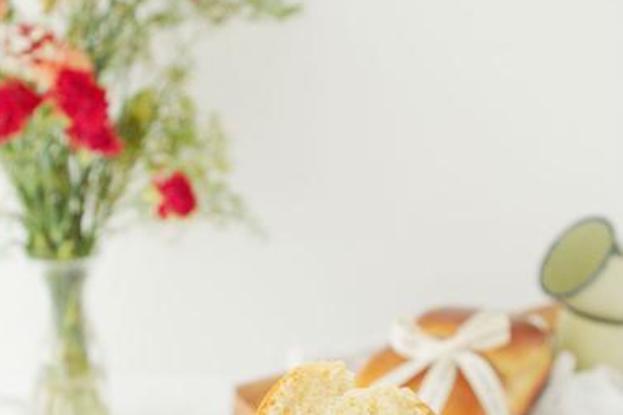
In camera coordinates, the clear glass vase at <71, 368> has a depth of 41.2in.
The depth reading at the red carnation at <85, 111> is 33.2in.
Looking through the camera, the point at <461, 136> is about 45.2in away.
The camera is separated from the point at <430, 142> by 45.2in.
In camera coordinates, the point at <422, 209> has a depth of 46.6in.
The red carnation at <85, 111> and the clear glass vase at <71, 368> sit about 11.2in from each other.
